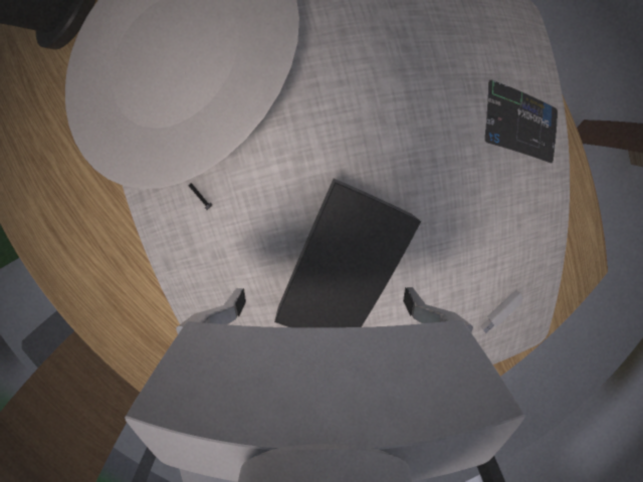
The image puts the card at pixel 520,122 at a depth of 0.168 m.
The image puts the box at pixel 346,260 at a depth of 0.184 m.
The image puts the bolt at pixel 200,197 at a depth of 0.187 m.
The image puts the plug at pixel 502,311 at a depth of 0.219 m.
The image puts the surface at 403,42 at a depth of 0.153 m.
